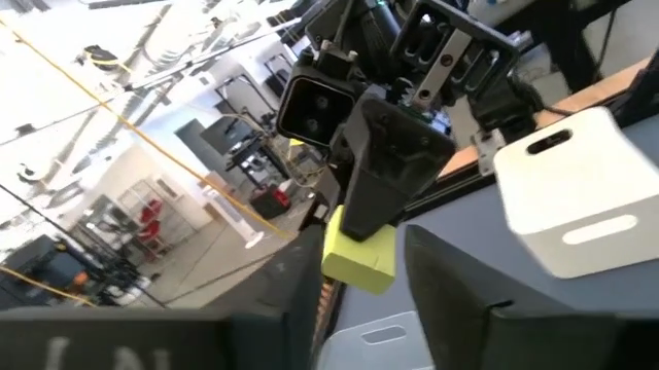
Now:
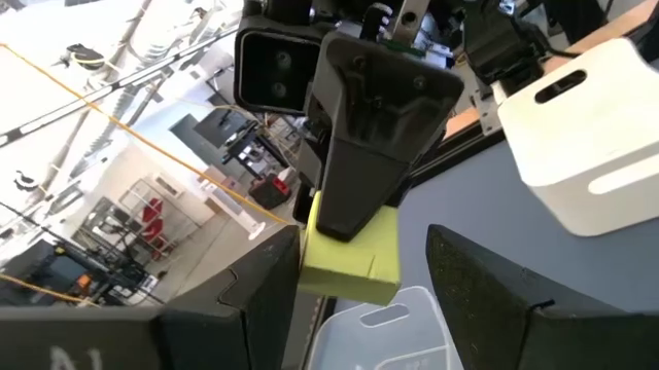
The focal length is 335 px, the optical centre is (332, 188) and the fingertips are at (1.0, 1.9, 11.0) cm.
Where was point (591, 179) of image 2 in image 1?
[565, 231]
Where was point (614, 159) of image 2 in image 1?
[584, 218]
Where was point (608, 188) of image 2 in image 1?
[578, 240]
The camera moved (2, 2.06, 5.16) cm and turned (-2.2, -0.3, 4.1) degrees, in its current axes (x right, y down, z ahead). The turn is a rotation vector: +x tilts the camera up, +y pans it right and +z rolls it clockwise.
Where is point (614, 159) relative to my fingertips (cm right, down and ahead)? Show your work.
Match in image 1: (584, 218)
Lens distortion: small
With the camera's turn undone = (584, 218) rotated by (2.2, 0.3, -4.1) degrees = (587, 187)
Disparity in y = 187 - 159 = 28 px
Pixels from centre = 187 - 188 = -1 px
Depth = (focal length · move down - pixels from centre · move ahead) / disparity = (335 · 2.06 - (-1) · 5.16) / 28 = (690.1 - (-5.16)) / 28 = 695.26 / 28 = 24.8 cm
Right of the camera ≈ 21.2 cm
Down from the camera ≈ -2.1 cm
From the fingertips = (right, down, depth) - fingertips = (21.2, -2.1, 24.8) - (1.0, 1.9, 11.0) = (20.2, -4.0, 13.8) cm
Would closing now pinch that exact spot? no
